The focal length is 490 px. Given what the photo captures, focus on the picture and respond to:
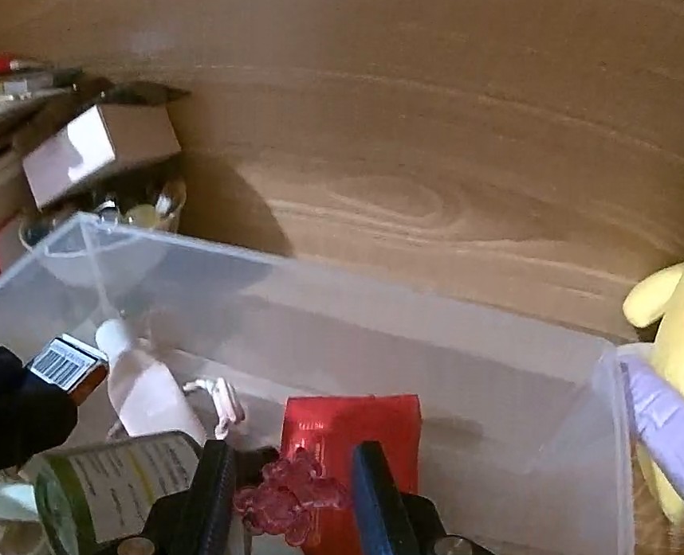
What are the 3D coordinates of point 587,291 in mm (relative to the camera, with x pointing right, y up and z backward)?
(155, -5, -283)

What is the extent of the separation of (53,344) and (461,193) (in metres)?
0.224

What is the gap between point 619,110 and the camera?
0.725 feet

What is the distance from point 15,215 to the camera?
0.268m

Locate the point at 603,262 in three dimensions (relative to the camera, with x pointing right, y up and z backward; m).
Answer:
(0.159, 0.013, -0.270)

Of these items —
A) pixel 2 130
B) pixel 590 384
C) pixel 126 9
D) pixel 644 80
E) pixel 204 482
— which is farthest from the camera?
pixel 126 9

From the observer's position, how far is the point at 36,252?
199mm

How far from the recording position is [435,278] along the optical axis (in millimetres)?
311

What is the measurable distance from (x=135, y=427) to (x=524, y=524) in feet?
0.591

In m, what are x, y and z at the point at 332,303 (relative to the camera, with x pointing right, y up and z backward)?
(-0.004, -0.011, -0.205)

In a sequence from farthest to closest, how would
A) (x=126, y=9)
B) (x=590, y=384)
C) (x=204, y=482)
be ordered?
1. (x=126, y=9)
2. (x=590, y=384)
3. (x=204, y=482)

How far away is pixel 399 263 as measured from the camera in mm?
314

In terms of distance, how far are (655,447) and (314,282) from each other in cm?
15.2

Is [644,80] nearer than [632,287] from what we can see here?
Yes

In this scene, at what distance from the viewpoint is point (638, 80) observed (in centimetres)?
20.9

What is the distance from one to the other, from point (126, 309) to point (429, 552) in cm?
22.3

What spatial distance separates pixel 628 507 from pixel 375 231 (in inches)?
8.68

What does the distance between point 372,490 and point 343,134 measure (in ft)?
0.731

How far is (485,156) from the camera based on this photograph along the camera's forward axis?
261 millimetres

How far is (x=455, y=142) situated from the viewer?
262mm

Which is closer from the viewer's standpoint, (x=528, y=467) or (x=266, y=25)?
(x=528, y=467)

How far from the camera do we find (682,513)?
15.5 centimetres
